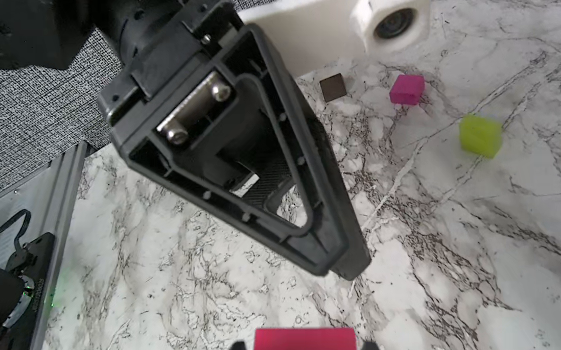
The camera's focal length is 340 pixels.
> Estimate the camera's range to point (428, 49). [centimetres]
That's 41.6 centimetres.
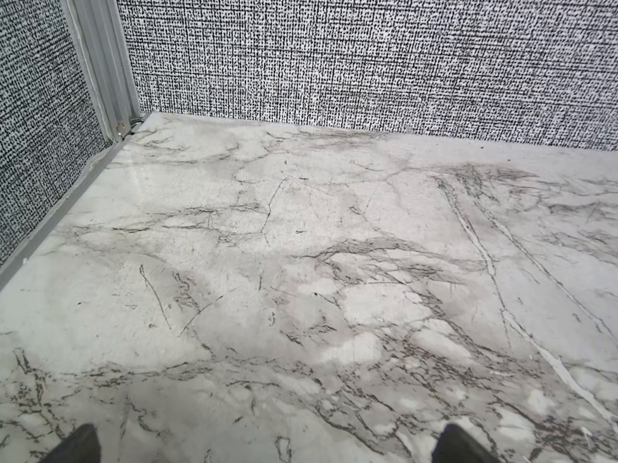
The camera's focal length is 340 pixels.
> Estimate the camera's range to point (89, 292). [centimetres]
That's 22.2 centimetres.
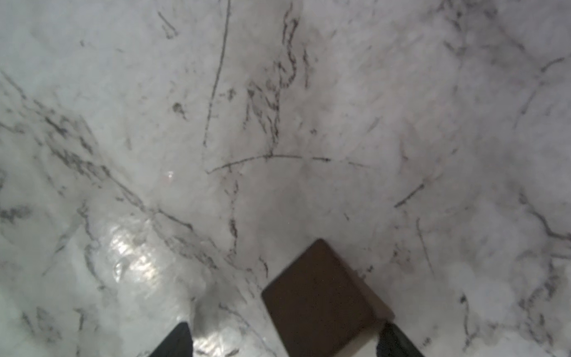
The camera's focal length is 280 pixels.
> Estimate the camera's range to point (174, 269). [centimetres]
That's 9.7 centimetres.
